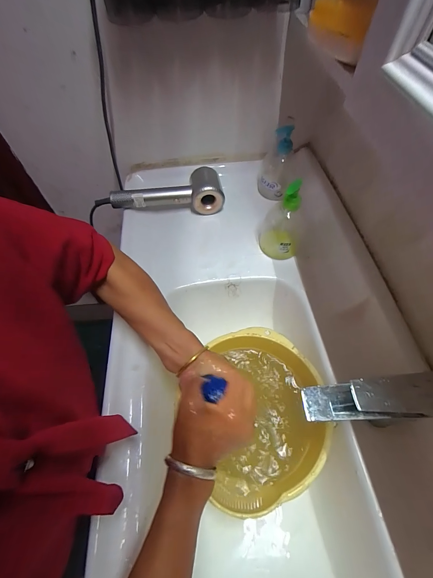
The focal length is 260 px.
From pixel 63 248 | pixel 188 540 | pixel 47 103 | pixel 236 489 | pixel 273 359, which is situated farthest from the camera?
pixel 47 103

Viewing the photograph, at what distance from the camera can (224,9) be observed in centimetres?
40.3

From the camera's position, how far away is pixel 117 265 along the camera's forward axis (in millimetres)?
362

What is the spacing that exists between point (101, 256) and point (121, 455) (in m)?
0.278

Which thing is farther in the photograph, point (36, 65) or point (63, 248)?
point (36, 65)

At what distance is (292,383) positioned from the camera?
481mm

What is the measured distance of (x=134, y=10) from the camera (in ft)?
1.363

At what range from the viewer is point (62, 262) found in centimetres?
28.9

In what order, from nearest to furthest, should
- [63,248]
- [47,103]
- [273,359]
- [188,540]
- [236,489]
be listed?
[188,540] < [63,248] < [236,489] < [273,359] < [47,103]

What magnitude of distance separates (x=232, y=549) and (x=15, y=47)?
0.952m

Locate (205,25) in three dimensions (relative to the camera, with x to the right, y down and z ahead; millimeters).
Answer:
(-17, -406, 409)

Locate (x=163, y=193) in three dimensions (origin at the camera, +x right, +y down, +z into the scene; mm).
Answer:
(-121, -219, 606)

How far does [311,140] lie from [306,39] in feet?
0.930

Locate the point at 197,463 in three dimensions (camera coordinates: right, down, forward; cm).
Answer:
(-1.9, 17.4, 26.4)

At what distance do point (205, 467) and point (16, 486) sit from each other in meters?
0.158

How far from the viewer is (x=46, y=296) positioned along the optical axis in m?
0.270

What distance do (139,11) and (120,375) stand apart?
57.5 cm

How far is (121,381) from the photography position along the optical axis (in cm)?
43.3

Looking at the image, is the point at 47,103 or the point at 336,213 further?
the point at 47,103

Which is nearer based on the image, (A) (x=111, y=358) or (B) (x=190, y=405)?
(B) (x=190, y=405)

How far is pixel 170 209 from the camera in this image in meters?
0.650

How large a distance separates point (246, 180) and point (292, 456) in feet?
1.987

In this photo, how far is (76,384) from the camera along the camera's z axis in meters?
0.345
